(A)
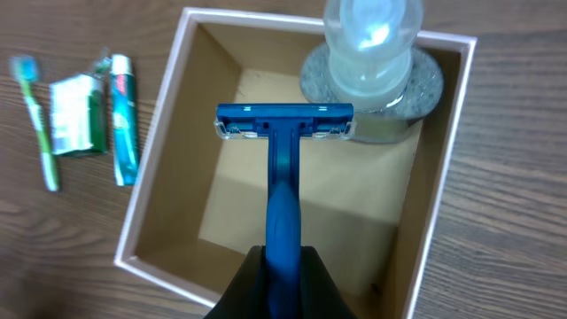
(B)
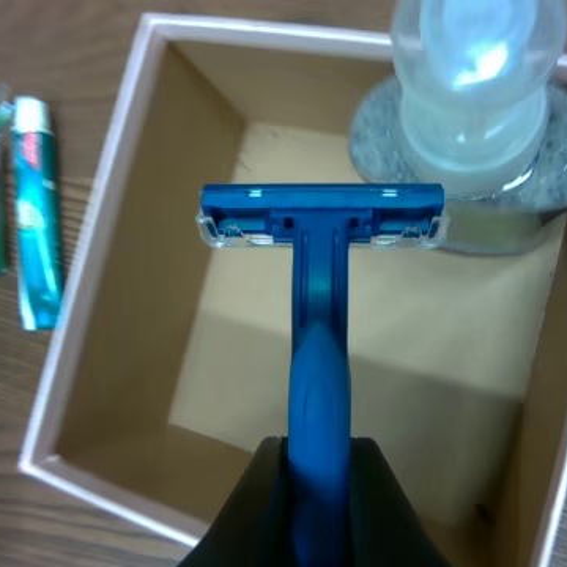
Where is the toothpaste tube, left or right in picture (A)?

left

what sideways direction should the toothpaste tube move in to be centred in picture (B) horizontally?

right

